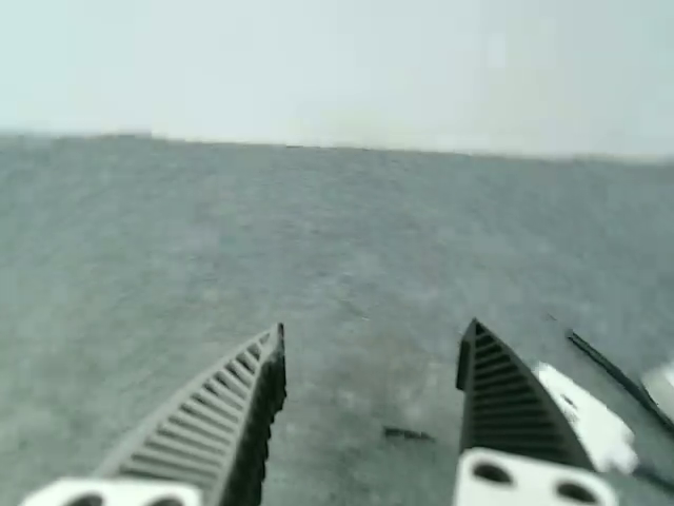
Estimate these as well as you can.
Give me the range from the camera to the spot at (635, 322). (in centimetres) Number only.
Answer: 32
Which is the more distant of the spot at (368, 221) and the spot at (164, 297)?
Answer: spot at (368, 221)
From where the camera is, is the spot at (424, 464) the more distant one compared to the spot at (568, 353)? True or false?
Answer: false
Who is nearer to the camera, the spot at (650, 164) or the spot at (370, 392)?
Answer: spot at (370, 392)
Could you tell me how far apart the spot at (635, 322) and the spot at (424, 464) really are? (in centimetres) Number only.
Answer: 19
